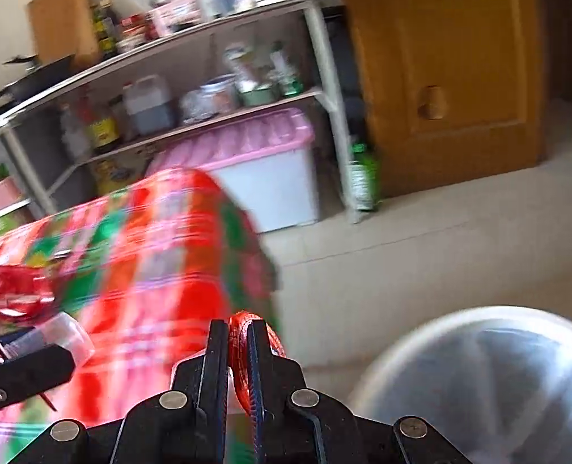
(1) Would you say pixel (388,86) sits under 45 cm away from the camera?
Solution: no
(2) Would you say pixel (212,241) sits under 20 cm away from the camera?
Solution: no
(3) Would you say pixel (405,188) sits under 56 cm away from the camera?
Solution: no
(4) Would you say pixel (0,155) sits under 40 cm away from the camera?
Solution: no
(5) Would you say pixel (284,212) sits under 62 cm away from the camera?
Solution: no
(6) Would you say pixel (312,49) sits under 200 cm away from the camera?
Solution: yes
